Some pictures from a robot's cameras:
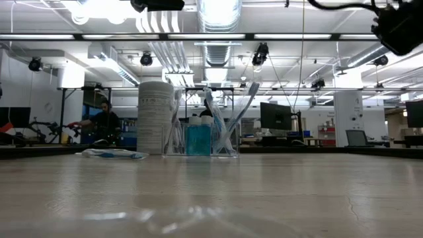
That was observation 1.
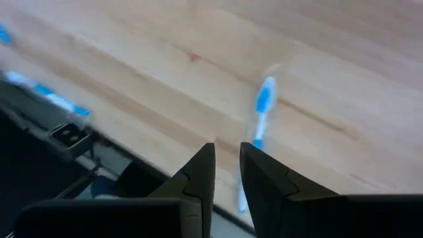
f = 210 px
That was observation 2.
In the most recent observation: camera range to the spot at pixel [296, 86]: 18 centimeters
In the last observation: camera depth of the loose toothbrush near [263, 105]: 18 centimeters
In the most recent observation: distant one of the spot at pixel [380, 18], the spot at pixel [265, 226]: The spot at pixel [380, 18]
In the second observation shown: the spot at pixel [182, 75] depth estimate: 22 centimeters
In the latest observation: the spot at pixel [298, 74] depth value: 17 centimeters
